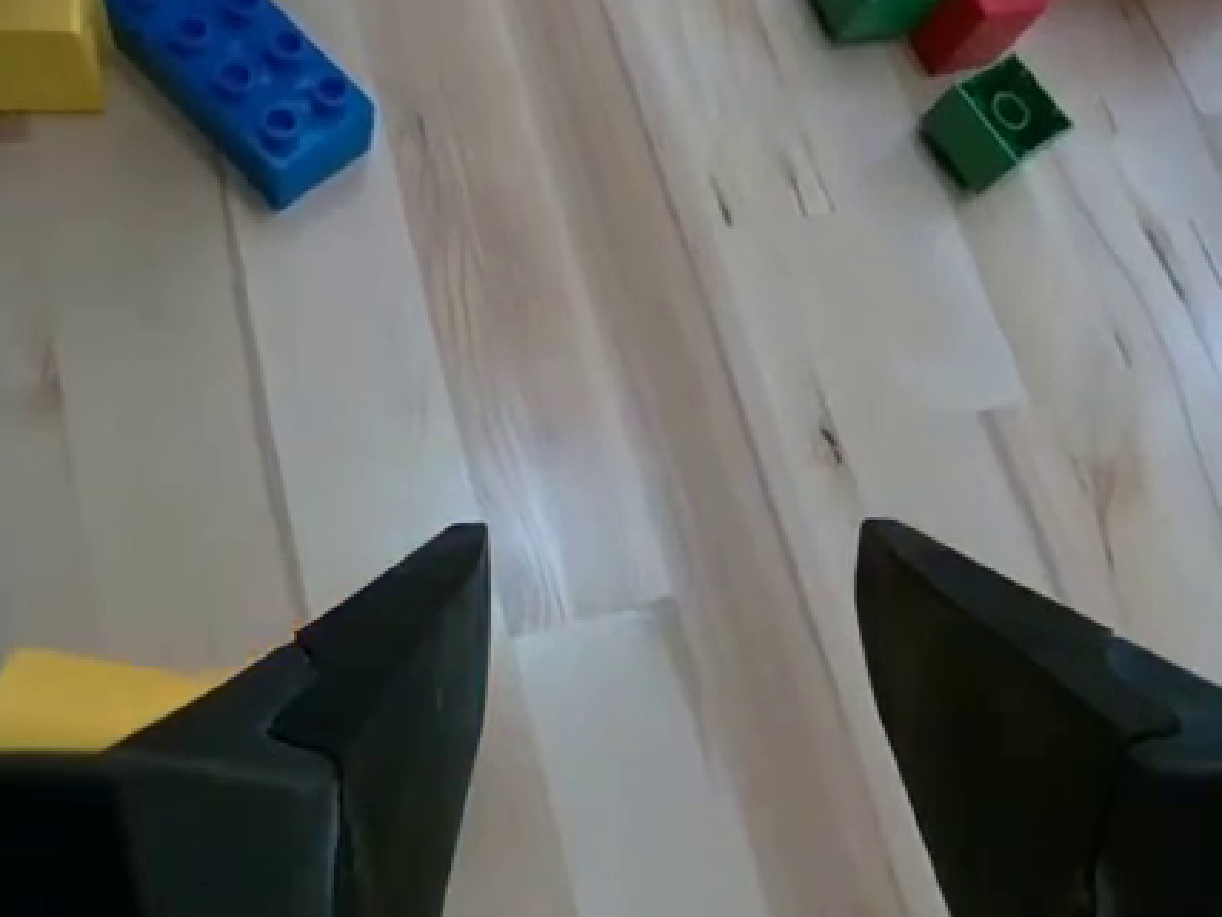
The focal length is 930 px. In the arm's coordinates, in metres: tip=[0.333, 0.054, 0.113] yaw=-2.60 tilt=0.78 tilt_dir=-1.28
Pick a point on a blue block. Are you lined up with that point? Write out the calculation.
Blue block: pixel (218, 47)
Spot straight below the gripper: (509, 673)
Offset right in the picture ≈ -0.082 m
Offset up in the picture ≈ 0.144 m
Picture right, in the arm's axes = (cos(yaw), sin(yaw)) = (cos(-2.60), sin(-2.60)) = (-0.857, -0.516)
Picture up, in the arm's axes = (-sin(yaw), cos(yaw)) = (0.516, -0.857)
Move = offset right · picture right + offset up · picture up = -0.082 · (-0.857, -0.516) + 0.144 · (0.516, -0.857) = (0.145, -0.081) m
Target = tip + move = (0.333, 0.054) + (0.145, -0.081) = (0.478, -0.027) m
Length of the move = √(0.145² + (-0.081)²) = 0.166 m
Lined up (within 0.02 m)? 0.166 ≥ 0.02, so no
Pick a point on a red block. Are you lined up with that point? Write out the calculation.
Red block: pixel (995, 4)
Spot straight below the gripper: (509, 673)
Offset right in the picture ≈ 0.145 m
Offset up in the picture ≈ 0.206 m
Picture right, in the arm's axes = (cos(yaw), sin(yaw)) = (cos(-2.60), sin(-2.60)) = (-0.857, -0.516)
Picture up, in the arm's axes = (-sin(yaw), cos(yaw)) = (0.516, -0.857)
Move = offset right · picture right + offset up · picture up = 0.145 · (-0.857, -0.516) + 0.206 · (0.516, -0.857) = (-0.018, -0.251) m
Target = tip + move = (0.333, 0.054) + (-0.018, -0.251) = (0.315, -0.197) m
Length of the move = √((-0.018)² + (-0.251)²) = 0.252 m
Lined up (within 0.02 m)? 0.252 ≥ 0.02, so no
